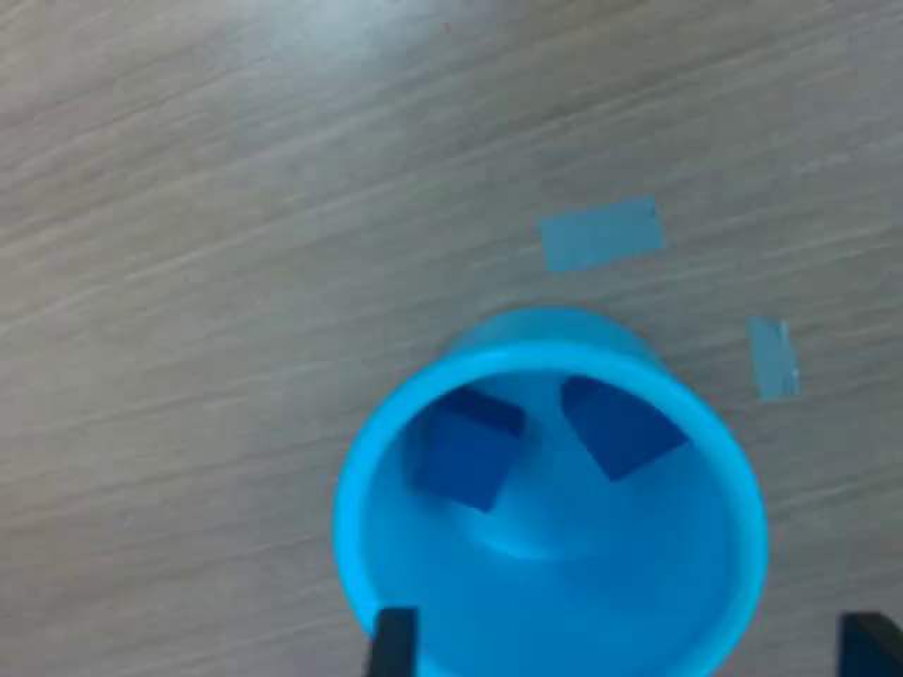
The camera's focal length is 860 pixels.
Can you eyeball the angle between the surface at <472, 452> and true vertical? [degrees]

87

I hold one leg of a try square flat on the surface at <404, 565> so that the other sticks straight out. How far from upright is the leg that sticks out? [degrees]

86

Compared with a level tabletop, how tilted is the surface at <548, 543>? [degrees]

19

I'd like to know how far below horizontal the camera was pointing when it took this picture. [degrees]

73

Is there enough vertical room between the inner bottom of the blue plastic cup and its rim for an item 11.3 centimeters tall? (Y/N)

N.

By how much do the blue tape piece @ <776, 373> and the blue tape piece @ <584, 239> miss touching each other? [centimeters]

3.4

